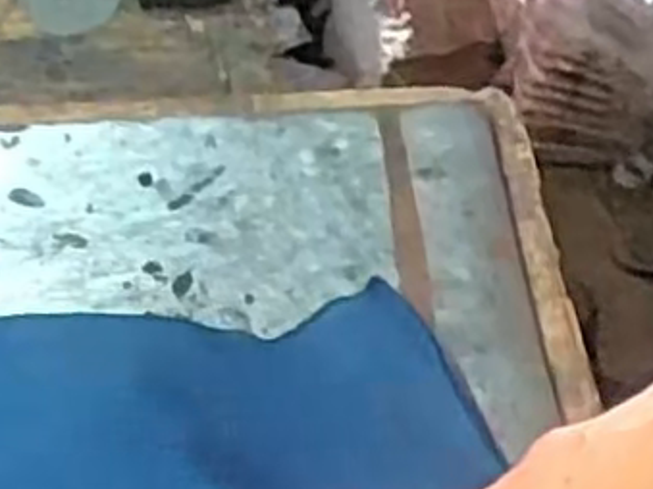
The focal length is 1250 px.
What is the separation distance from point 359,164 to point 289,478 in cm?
16.3

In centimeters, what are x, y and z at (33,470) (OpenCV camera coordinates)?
(-10.9, 8.5, 47.0)

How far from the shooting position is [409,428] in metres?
0.476

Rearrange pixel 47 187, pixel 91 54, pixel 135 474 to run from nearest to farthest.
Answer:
pixel 135 474 < pixel 47 187 < pixel 91 54

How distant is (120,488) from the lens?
468 mm

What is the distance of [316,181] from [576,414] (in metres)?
0.157

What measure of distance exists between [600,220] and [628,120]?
181 millimetres

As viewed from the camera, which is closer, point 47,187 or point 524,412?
point 524,412

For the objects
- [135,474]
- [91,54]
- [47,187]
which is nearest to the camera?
[135,474]

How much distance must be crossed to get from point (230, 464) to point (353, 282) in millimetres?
103

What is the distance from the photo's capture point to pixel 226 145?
58.0 centimetres

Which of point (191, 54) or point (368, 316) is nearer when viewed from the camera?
point (368, 316)

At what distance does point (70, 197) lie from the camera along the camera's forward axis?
0.559m

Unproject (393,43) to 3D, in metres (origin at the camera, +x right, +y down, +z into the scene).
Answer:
(0.061, -0.181, 1.121)

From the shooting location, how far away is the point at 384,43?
111.8cm

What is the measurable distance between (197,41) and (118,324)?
0.225 metres

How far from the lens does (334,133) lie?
58.3cm

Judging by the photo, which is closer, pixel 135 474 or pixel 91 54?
pixel 135 474

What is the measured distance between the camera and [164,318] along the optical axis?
1.686 ft

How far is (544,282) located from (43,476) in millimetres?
225

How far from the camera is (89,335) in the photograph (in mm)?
506

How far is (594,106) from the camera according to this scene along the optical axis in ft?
5.835

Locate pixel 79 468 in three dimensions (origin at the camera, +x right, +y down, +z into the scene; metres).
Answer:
(-0.092, 0.084, 0.472)
